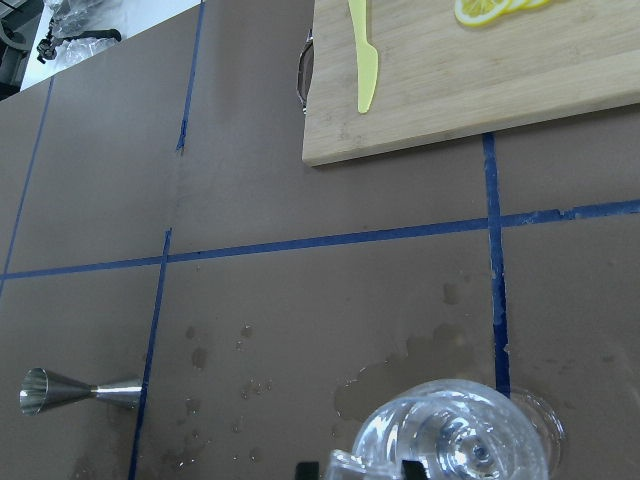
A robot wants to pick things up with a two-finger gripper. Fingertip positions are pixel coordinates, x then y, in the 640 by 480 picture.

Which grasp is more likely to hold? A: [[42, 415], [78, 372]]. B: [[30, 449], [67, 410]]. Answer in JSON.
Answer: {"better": "A", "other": "finger_hits_object"}

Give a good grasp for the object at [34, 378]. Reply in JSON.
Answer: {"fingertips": [[54, 424], [65, 359]]}

